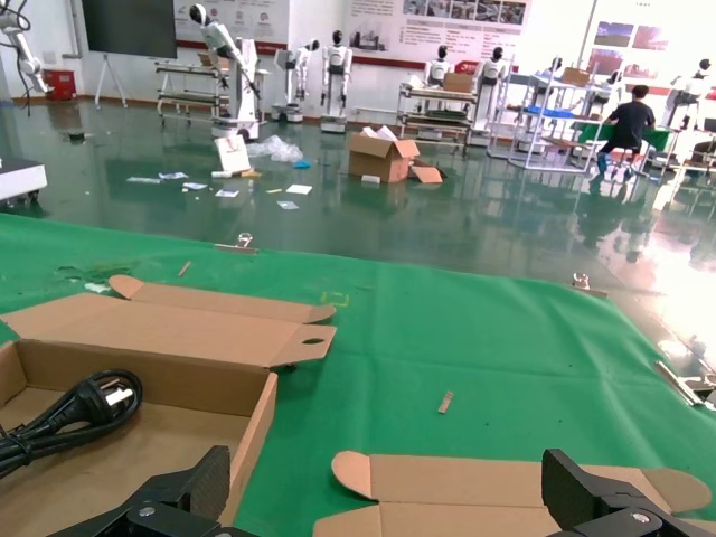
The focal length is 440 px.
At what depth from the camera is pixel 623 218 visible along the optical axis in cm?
388.3

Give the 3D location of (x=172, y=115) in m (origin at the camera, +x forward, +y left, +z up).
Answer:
(6.042, 2.602, 2.163)

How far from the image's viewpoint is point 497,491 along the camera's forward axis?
347 millimetres

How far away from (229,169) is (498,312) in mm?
3647

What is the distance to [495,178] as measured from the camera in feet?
15.269

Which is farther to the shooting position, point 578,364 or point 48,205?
point 48,205

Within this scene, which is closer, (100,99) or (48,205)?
(48,205)

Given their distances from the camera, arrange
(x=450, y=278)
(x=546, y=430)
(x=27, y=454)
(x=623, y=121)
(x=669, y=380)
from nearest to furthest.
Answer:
(x=27, y=454) → (x=546, y=430) → (x=669, y=380) → (x=450, y=278) → (x=623, y=121)

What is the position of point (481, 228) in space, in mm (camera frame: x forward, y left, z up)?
(3387, -936, 330)

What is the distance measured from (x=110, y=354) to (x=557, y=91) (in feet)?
18.623

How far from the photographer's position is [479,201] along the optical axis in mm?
3959

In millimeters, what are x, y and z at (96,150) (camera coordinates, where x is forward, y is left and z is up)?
(4278, 2597, 1194)

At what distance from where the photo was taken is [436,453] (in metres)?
0.383

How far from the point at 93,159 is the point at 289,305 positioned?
14.088ft

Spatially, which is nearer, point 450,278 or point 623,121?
point 450,278

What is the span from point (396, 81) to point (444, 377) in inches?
244.20

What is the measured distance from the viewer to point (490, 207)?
12.691 ft

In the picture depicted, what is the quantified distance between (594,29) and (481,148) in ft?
5.941

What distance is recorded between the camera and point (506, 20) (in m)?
5.356

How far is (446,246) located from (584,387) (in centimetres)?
257.4

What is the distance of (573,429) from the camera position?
0.424m

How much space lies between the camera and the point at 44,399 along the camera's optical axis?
0.394 m

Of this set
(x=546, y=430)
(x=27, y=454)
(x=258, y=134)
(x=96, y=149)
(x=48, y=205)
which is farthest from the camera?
(x=258, y=134)
